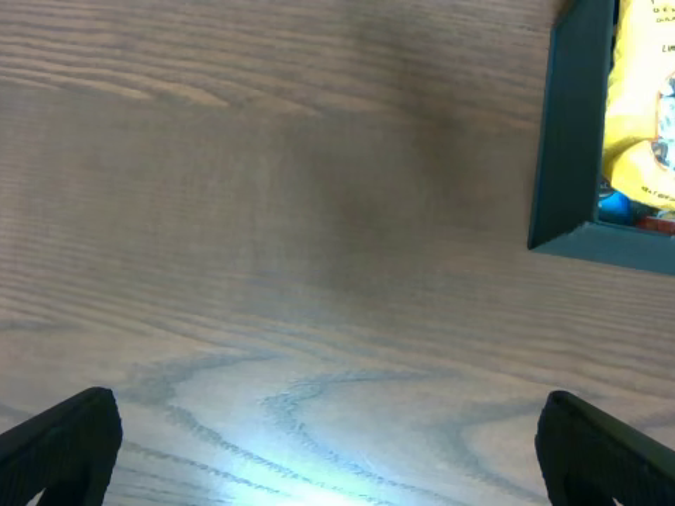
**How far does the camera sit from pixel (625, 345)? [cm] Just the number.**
31.4

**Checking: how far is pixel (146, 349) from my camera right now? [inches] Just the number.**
12.4

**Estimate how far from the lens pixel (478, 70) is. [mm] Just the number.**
353

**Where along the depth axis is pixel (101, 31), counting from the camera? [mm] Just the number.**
362

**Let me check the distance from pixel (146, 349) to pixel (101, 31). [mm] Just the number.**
258

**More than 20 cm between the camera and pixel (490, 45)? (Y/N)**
Y

